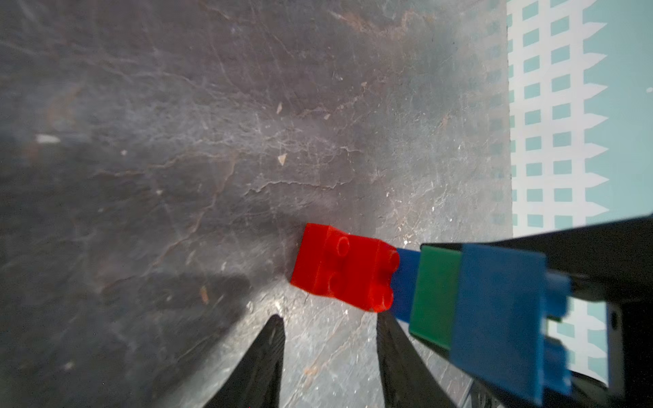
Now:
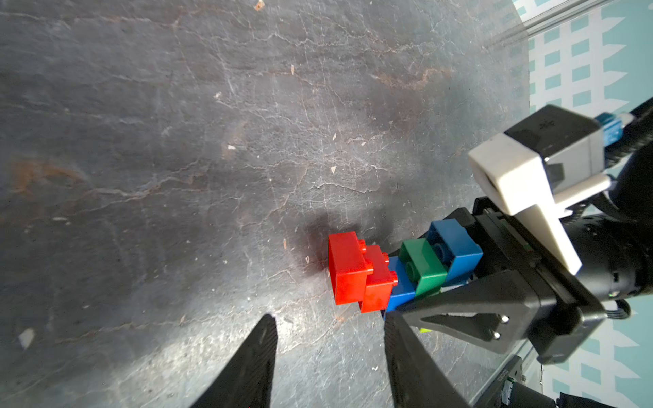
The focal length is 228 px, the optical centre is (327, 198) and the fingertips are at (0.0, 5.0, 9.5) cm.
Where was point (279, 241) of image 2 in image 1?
[191, 293]
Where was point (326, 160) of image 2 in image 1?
[268, 145]
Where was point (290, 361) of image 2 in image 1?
out of view
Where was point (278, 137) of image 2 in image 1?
[168, 113]
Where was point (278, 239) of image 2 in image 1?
[189, 290]
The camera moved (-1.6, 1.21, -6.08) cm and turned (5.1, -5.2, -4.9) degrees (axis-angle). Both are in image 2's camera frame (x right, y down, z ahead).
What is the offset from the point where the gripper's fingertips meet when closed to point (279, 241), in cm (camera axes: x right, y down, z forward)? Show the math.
In image 1: (191, 293)
Lens distortion: small
Without the rotation = (191, 293) rotated by (-5.1, 5.2, 4.9) degrees = (205, 301)
Shift in x = 205 - 279 = -74 px
Pixels from centre = 205 - 327 = -122 px
Depth = (focal length × move right - pixels from centre × move ahead) / shift = (228 × (-1.6) - (-122) × (-6.08)) / (-74) = (-364.8 - 741.76) / (-74) = -1106.56 / (-74) = 15.0 cm
Right of the camera ≈ -3.2 cm
Down from the camera ≈ 2.6 cm
Offset = (right, down, depth) - fingertips = (-3.2, 2.6, 15.0) - (0.0, 5.0, 9.5) = (-3.2, -2.4, 5.5) cm
Would the fingertips close on that exact spot? no
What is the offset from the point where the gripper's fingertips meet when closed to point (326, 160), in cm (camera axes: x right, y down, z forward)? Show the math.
In image 1: (268, 145)
Lens distortion: small
Without the rotation = (268, 145) rotated by (-5.1, 5.2, 4.9) degrees = (294, 163)
Shift in x = 294 - 326 = -32 px
Pixels from centre = 294 - 327 = -33 px
Depth = (focal length × move right - pixels from centre × move ahead) / shift = (228 × (-1.6) - (-33) × (-6.08)) / (-32) = (-364.8 - 200.64) / (-32) = -565.44 / (-32) = 17.7 cm
Right of the camera ≈ -0.1 cm
Down from the camera ≈ -2.8 cm
Offset = (right, down, depth) - fingertips = (-0.1, -2.8, 17.7) - (0.0, 5.0, 9.5) = (-0.1, -7.8, 8.2) cm
Would the fingertips close on that exact spot? no
